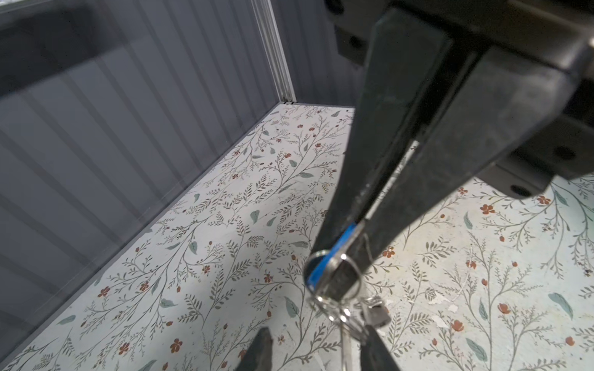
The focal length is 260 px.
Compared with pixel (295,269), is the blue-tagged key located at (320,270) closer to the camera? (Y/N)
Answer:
Y
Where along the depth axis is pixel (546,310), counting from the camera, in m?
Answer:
0.260 metres
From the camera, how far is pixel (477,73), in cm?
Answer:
5.8 centimetres
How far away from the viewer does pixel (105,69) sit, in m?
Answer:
0.477 metres
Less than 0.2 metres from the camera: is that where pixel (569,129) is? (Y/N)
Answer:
Y
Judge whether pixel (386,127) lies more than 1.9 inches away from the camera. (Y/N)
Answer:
Y
